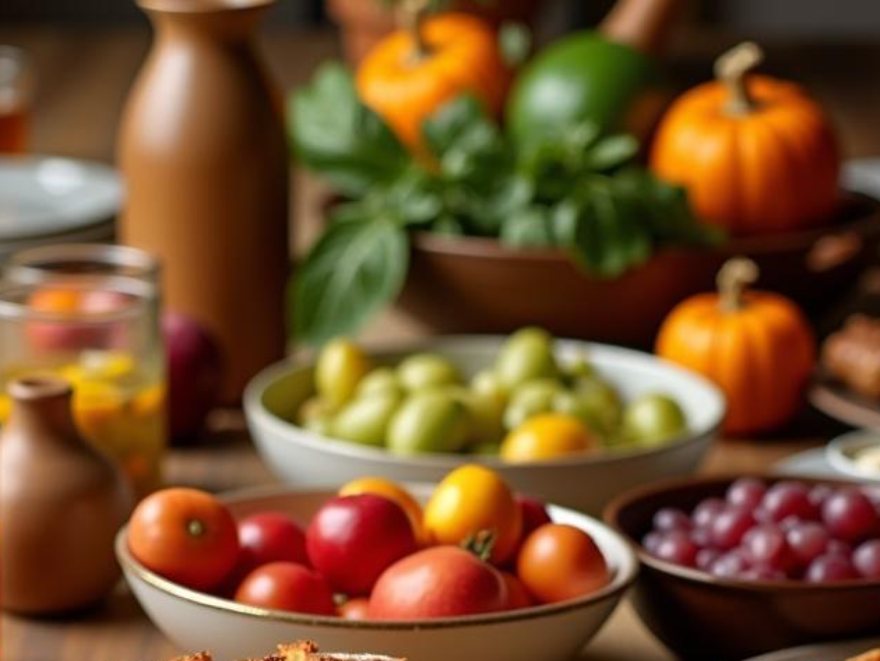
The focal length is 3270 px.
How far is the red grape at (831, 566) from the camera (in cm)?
154.4
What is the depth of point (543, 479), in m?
1.750
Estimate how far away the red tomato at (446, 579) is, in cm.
147.5
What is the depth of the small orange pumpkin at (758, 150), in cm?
206.8
